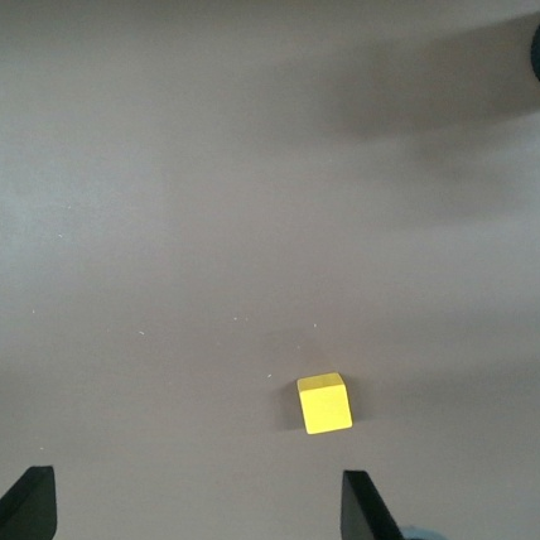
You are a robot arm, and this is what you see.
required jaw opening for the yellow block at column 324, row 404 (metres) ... 0.052
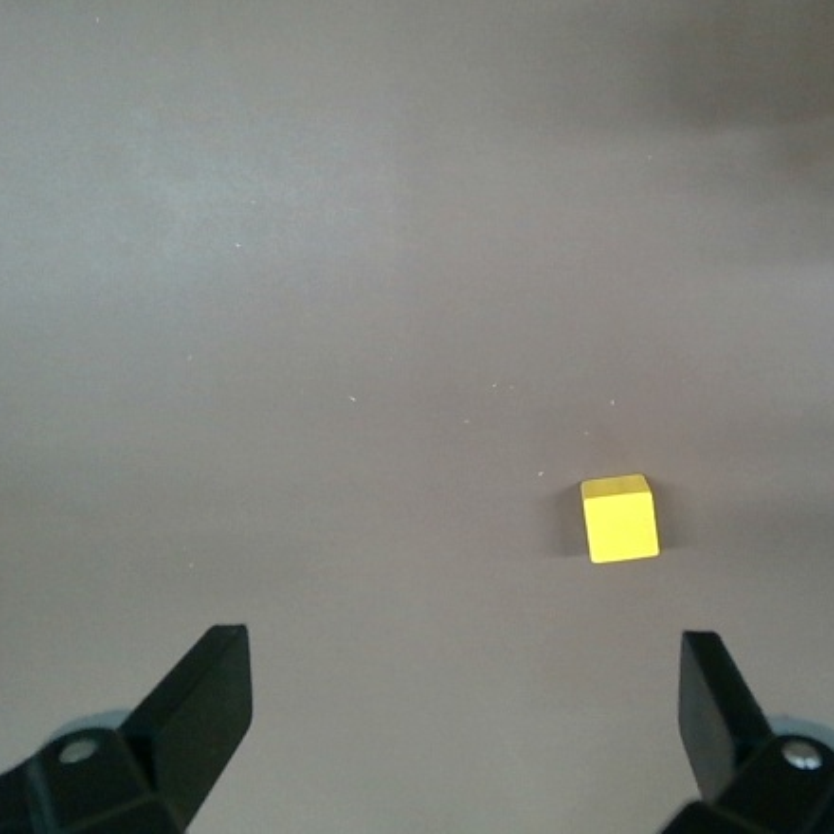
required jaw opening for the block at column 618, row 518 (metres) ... 0.053
